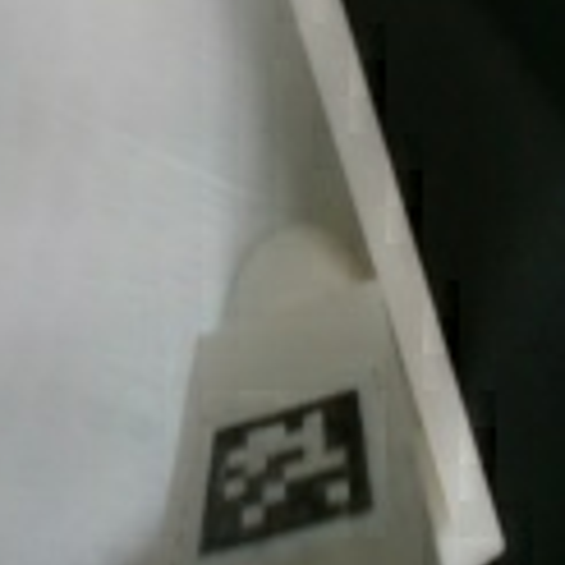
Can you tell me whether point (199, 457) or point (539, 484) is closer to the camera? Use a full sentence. Looking at point (199, 457) and point (539, 484), the camera sits closer to point (199, 457).
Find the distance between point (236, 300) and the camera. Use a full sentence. From the look of it, point (236, 300) is 14.6 cm from the camera.
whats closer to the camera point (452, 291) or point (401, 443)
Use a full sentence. Measured from the camera, the closer of point (452, 291) and point (401, 443) is point (401, 443).
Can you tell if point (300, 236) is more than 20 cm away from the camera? No.
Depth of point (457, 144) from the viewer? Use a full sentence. Relative to the camera, point (457, 144) sits at a depth of 14.1 cm.
